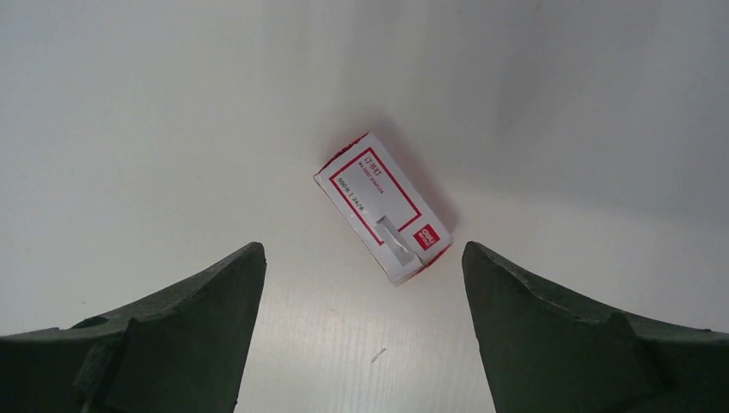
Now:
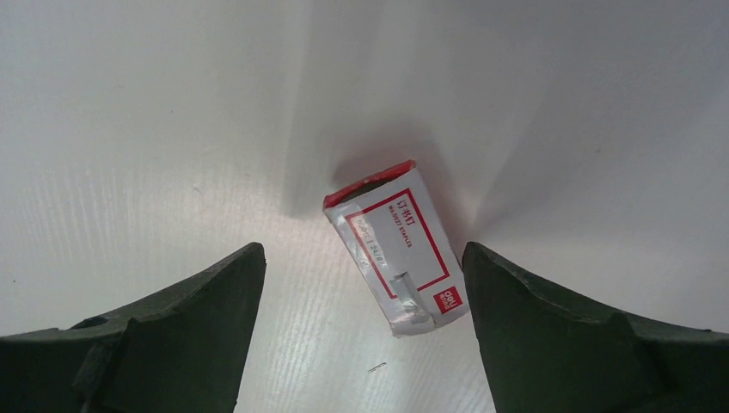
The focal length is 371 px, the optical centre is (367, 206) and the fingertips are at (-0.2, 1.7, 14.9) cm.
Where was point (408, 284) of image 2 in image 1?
[389, 226]
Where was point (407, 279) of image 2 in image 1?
[386, 222]
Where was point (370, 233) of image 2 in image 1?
[350, 187]
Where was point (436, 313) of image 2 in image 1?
[419, 251]
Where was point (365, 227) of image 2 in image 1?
[345, 183]
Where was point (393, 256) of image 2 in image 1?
[371, 204]
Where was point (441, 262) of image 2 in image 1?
[411, 203]
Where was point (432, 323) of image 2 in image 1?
[419, 260]
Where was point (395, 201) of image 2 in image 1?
[362, 158]
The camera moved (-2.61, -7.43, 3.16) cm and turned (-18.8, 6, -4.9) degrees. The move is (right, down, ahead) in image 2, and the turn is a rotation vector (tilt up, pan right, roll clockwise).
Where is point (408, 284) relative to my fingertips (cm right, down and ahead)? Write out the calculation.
Match in image 1: (389, 226)
Lens distortion: small
With the camera's turn undone = (389, 226) rotated by (18.8, -6, 4.9) degrees = (353, 102)
Parallax in y = 102 − 284 = -182 px
Pixels from centre = 102 − 206 = -104 px
Depth = (focal length × move down − pixels from centre × move ahead) ÷ parallax = (371 × (-7.43) − (-104) × 3.16) ÷ (-182) = (-2756.53 − (-328.64)) ÷ (-182) = -2427.89 ÷ (-182) = 13.3 cm
Right of the camera = (x − centre x) × depth ÷ focal length = (408 − 367) × 13.3 ÷ 371 = 1.5 cm
Down from the camera = (y − centre y) × depth ÷ focal length = (284 − 206) × 13.3 ÷ 371 = 2.8 cm
From the fingertips = (right, down, depth) − fingertips = (1.5, 2.8, 13.3) − (-0.2, 1.7, 14.9) = (1.7, 1.1, -1.6) cm
If I closed now, would that point be between the fingertips? yes
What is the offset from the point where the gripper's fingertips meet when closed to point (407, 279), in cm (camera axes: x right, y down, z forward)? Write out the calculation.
Match in image 1: (386, 222)
Lens distortion: small
With the camera's turn undone = (386, 222) rotated by (18.8, -6, 4.9) degrees = (351, 97)
Parallax in y = 97 − 279 = -182 px
Pixels from centre = 97 − 206 = -109 px
Depth = (focal length × move down − pixels from centre × move ahead) ÷ parallax = (371 × (-7.43) − (-109) × 3.16) ÷ (-182) = (-2756.53 − (-344.44)) ÷ (-182) = -2412.09 ÷ (-182) = 13.3 cm
Right of the camera = (x − centre x) × depth ÷ focal length = (407 − 367) × 13.3 ÷ 371 = 1.4 cm
Down from the camera = (y − centre y) × depth ÷ focal length = (279 − 206) × 13.3 ÷ 371 = 2.6 cm
From the fingertips = (right, down, depth) − fingertips = (1.4, 2.6, 13.3) − (-0.2, 1.7, 14.9) = (1.6, 0.9, -1.6) cm
If I closed now, would that point be between the fingertips? yes
